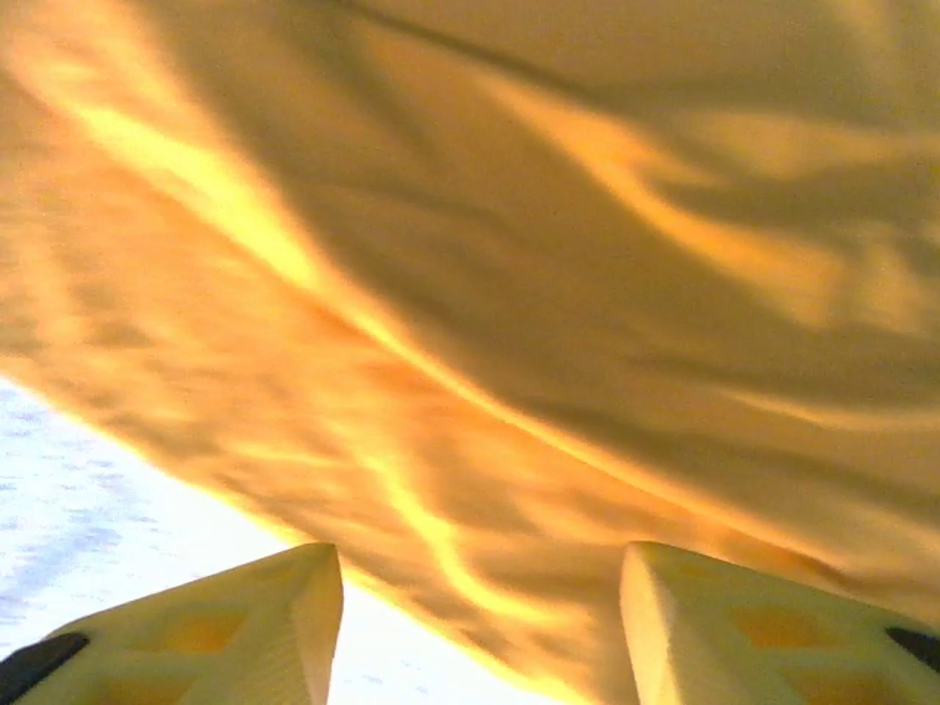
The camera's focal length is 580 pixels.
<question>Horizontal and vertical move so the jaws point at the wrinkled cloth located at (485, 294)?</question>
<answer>0.2 cm to the right / 0.8 cm up</answer>
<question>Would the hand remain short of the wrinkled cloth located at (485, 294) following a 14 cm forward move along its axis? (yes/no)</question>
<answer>No</answer>
